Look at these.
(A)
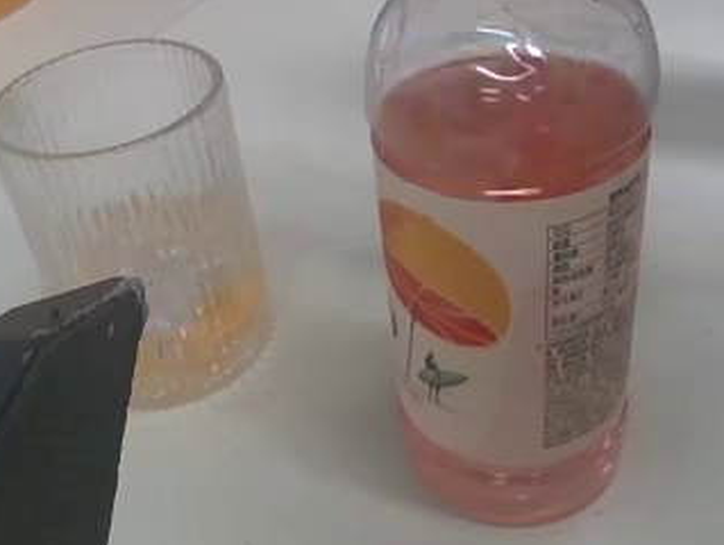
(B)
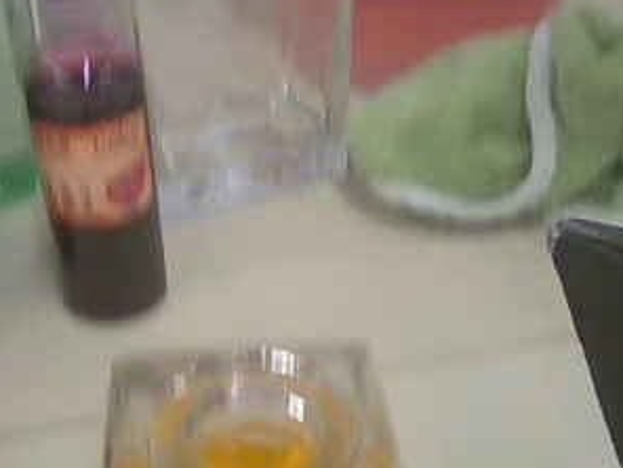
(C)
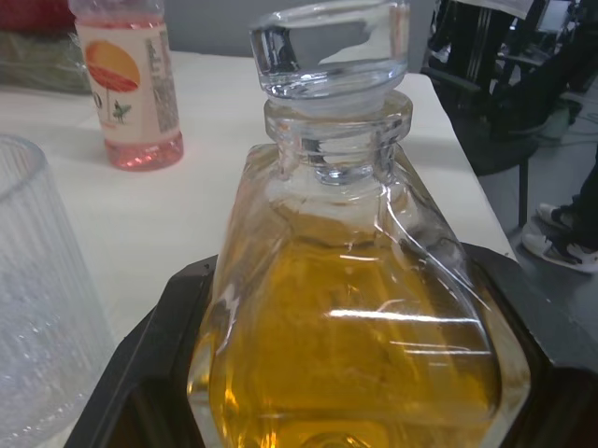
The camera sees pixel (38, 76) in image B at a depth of 24 cm.
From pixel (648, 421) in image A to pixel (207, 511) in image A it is 13 cm.
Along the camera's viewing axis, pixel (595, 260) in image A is 19 cm out.
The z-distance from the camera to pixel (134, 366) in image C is 6 cm.
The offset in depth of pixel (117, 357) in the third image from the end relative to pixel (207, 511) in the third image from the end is -16 cm.
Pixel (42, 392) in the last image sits 12 cm from the camera.
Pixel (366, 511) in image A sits 25 cm from the camera.
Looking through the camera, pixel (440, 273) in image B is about 32 cm away.
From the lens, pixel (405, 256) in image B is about 33 cm away.
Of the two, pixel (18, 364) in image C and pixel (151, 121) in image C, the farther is pixel (151, 121) in image C.
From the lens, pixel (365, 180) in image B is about 33 cm away.
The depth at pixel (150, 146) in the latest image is 29 cm.
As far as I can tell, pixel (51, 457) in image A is 7 cm from the camera.
